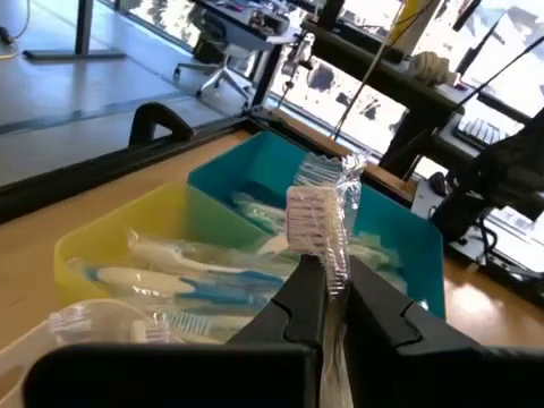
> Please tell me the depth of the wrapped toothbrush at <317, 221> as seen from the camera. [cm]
approximately 10.1cm
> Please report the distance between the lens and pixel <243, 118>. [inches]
approximately 23.8in
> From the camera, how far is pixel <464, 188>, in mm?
approximately 499mm
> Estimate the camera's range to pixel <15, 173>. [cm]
approximately 160.5cm
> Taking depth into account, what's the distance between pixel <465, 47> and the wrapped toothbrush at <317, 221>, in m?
approximately 3.322m
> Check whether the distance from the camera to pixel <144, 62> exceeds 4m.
no
